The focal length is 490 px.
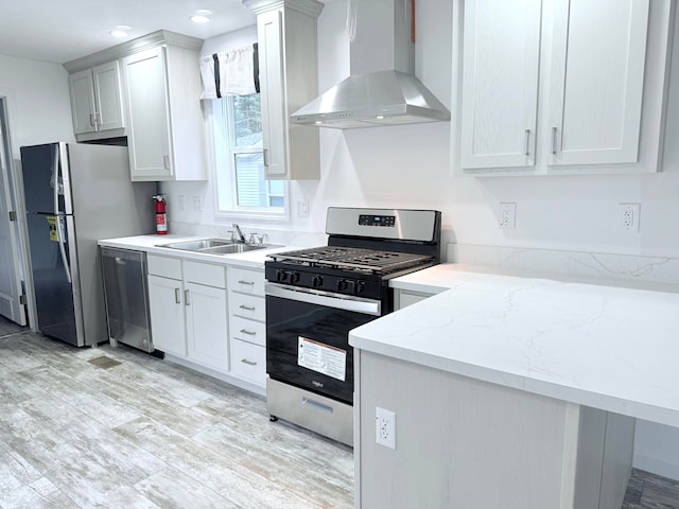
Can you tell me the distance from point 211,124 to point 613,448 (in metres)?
3.35

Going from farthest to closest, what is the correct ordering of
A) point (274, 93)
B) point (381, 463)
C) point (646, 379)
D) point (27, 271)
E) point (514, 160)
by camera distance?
point (27, 271)
point (274, 93)
point (514, 160)
point (381, 463)
point (646, 379)

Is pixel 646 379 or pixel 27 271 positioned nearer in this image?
pixel 646 379

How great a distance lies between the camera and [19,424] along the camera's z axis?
271 centimetres

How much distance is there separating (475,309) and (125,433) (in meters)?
2.03

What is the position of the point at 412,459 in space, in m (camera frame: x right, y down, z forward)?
(0.19, 0.54, 1.28)

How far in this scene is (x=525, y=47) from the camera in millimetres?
1954

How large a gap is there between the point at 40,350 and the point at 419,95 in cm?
356

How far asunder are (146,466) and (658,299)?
2295 mm

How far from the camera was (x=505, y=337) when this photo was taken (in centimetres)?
130

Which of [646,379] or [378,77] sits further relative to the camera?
[378,77]

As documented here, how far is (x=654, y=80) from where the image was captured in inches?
67.8

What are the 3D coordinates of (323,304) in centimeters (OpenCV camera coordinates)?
(-8, 24, 237)

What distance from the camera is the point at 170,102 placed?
11.8 ft

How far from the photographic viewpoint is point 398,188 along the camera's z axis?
2869 mm

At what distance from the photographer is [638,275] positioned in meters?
2.14

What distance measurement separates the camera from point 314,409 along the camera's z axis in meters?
2.51

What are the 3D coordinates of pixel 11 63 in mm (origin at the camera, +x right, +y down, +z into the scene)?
(-2750, -1604, 4078)

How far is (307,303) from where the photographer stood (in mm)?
2436

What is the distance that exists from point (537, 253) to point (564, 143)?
2.15 ft

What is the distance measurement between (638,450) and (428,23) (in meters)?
2.33

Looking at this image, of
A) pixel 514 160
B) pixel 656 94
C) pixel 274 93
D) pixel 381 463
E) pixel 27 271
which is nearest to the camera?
pixel 381 463

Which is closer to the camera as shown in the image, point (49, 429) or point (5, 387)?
point (49, 429)
